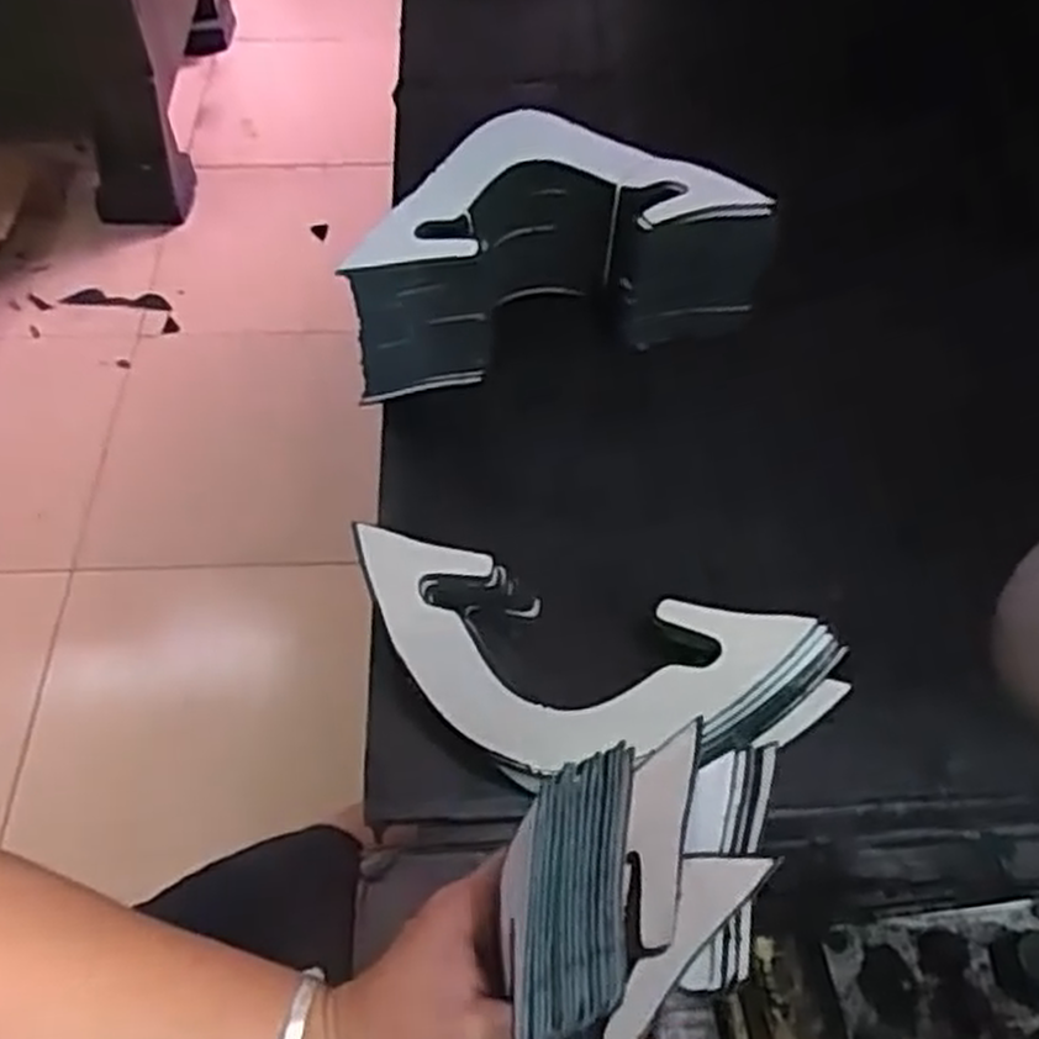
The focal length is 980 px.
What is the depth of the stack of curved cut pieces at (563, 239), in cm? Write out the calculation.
Edges: (350, 286), (773, 198)
Physical span ≈ 30.1 cm
Span in pixels = √((773 - 350)² + (286 - 198)²) = 432 px
Distance from the camera = focal length × physical span / span in pixels = 980 × 30.1 / 432 = 68.3 cm
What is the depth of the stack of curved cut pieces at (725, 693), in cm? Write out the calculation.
Edges: (367, 585), (850, 687)
Physical span ≈ 26.9 cm
Span in pixels = √((850 - 367)² + (687 - 585)²) = 494 px
Distance from the camera = focal length × physical span / span in pixels = 980 × 26.9 / 494 = 53.4 cm
